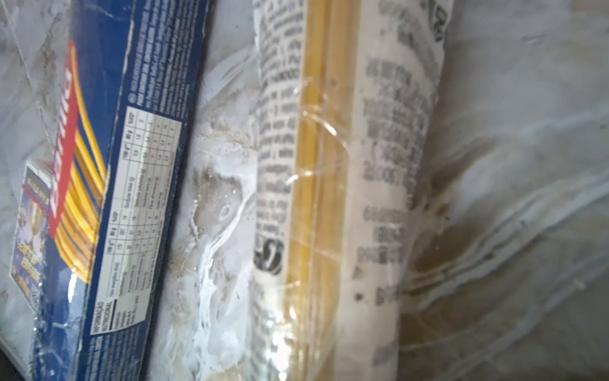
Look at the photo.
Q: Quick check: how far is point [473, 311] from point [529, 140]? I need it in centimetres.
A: 4.9 cm
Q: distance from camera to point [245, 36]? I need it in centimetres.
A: 13.5 cm
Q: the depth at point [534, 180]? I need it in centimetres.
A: 7.7 cm
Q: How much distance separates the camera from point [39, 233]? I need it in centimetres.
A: 19.8 cm
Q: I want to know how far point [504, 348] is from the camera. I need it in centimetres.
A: 7.8 cm
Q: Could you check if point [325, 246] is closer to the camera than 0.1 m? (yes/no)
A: yes
